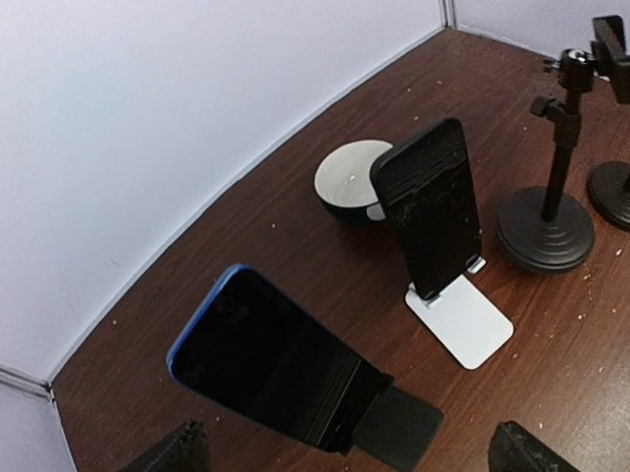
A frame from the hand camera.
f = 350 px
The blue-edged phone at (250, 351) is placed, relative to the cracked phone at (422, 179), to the left in this shot.
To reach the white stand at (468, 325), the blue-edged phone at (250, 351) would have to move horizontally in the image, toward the right.
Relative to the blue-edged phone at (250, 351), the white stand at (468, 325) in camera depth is farther.
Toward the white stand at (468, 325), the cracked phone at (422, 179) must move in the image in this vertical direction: down.
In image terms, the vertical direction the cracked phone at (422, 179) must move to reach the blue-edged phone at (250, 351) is down.
